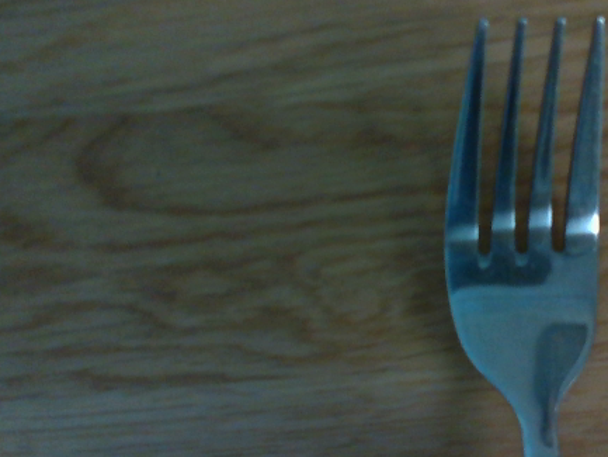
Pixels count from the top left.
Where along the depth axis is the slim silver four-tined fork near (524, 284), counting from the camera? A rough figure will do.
15 centimetres

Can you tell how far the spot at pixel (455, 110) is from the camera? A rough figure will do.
16 centimetres

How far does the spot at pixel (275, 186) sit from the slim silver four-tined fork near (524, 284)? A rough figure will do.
5 centimetres

